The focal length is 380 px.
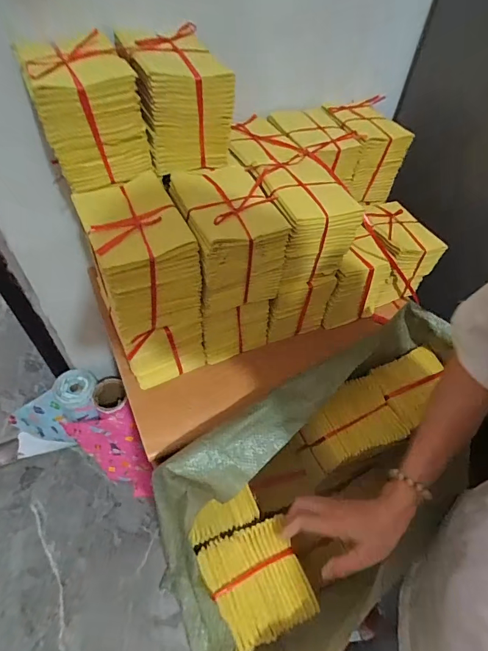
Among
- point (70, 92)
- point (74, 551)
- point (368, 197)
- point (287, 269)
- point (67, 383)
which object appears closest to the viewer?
point (70, 92)

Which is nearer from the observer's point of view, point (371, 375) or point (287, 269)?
point (287, 269)

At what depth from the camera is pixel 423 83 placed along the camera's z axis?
832mm

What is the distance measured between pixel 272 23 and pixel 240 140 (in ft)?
0.546

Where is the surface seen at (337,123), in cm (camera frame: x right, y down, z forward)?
(17.5, -37.6, 70.6)

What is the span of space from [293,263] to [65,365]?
0.761 meters

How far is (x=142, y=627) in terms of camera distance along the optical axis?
1021 millimetres

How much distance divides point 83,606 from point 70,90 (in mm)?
1236

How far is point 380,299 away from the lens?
76.5 centimetres

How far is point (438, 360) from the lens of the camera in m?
0.669

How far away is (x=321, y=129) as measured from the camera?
68.2cm

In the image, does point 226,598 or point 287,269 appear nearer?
point 226,598

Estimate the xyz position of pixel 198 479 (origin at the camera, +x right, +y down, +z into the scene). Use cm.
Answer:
(-6.0, 20.5, 50.2)

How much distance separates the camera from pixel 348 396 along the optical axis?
2.076ft

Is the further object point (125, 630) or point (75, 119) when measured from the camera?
point (125, 630)

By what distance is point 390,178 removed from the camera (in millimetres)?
762

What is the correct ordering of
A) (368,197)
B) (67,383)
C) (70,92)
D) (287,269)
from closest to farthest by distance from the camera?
(70,92) < (287,269) < (368,197) < (67,383)

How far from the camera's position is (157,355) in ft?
1.906

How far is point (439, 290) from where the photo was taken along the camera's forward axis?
0.868 m

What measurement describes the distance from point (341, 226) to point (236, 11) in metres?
0.331

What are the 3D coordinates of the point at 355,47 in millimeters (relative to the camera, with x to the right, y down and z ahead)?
(172, -427, 583)

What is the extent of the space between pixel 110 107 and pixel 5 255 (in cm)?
44.5

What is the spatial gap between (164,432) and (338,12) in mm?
608
